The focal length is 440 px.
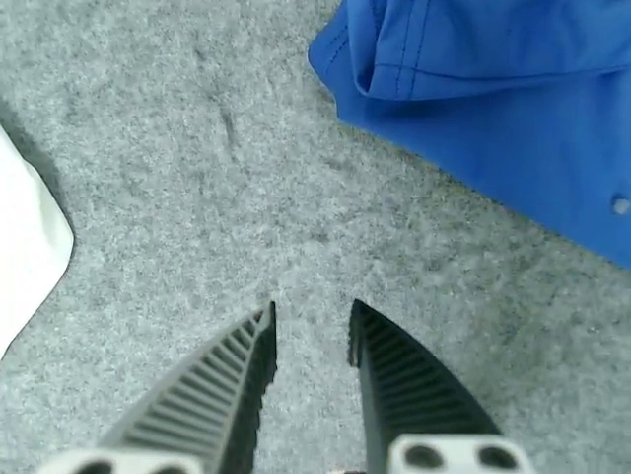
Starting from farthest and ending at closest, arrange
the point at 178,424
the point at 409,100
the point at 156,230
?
the point at 156,230
the point at 409,100
the point at 178,424

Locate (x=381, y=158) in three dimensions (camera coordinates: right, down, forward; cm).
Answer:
(3.3, -4.0, 22.1)

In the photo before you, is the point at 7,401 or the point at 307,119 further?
the point at 7,401

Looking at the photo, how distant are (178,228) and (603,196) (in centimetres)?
20.9

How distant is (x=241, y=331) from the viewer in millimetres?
112

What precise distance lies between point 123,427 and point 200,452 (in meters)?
0.016

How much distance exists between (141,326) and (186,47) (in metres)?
0.146

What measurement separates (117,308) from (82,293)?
20mm

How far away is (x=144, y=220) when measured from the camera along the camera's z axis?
23.1cm

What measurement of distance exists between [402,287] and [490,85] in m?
0.106

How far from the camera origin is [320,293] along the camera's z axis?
0.237 m

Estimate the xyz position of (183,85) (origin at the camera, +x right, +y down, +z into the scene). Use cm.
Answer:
(-6.3, -7.4, 21.5)

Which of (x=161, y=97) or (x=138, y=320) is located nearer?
(x=161, y=97)

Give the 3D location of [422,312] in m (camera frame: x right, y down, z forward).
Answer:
(0.058, 0.040, 0.239)

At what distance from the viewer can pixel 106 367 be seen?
0.251 m

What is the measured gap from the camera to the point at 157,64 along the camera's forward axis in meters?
0.213

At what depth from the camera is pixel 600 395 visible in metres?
0.248

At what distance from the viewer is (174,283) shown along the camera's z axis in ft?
0.782

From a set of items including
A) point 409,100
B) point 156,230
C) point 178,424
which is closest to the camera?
point 178,424

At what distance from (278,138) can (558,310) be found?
0.172 meters

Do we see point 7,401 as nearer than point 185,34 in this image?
No

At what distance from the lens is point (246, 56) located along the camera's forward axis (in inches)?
8.33

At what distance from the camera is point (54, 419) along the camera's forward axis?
0.260 m
